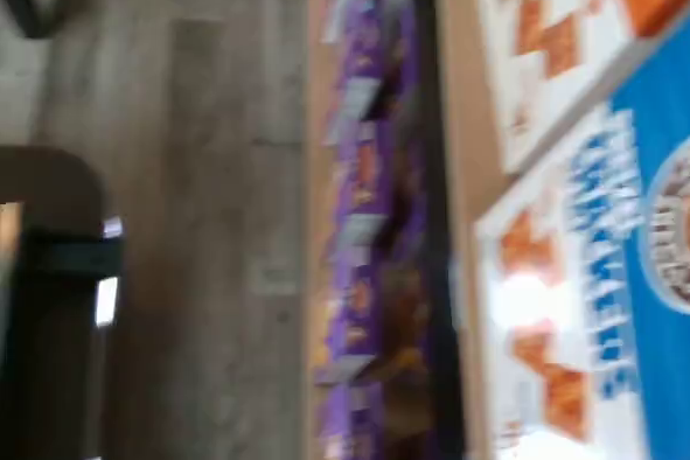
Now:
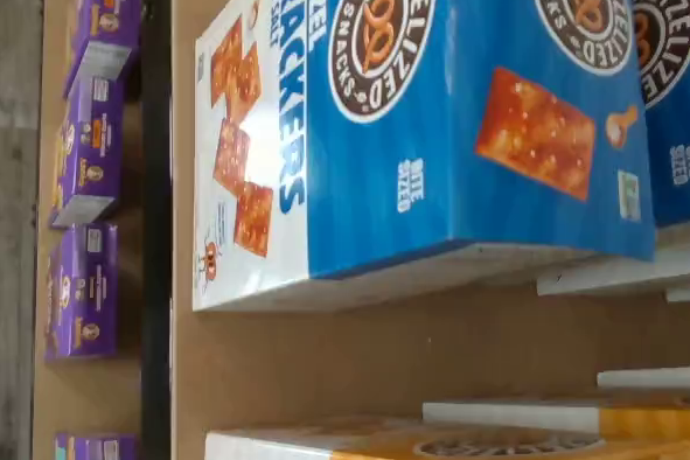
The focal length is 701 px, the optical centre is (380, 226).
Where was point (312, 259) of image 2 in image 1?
[651, 453]
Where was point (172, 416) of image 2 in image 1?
out of view
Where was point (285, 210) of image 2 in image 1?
[609, 397]
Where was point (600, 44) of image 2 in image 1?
out of view
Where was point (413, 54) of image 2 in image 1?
out of view
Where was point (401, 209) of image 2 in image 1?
out of view
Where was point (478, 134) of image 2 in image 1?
out of view
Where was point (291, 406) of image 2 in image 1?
out of view
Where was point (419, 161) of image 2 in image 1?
out of view
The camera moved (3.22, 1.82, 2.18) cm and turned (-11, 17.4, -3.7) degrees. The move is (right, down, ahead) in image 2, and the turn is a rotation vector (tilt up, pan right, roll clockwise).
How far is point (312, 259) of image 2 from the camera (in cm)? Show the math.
Match in image 1: (651, 453)
Lens distortion: small
With the camera's turn undone = (651, 453) rotated by (11, -17.4, 3.7) degrees = (410, 310)
Disparity in x = 410 - 312 = 98 px
Pixels from centre = 410 - 380 = 30 px
Depth = (focal length * move right - pixels from centre * move ahead) / disparity = (701 * 3.22 - 30 * 2.18) / 98 = (2257.22 - 65.4) / 98 = 2191.82 / 98 = 22.4 cm
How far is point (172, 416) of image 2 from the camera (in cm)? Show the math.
Match in image 1: out of view, so can't triangulate
Depth by eye ≈ 33.6 cm
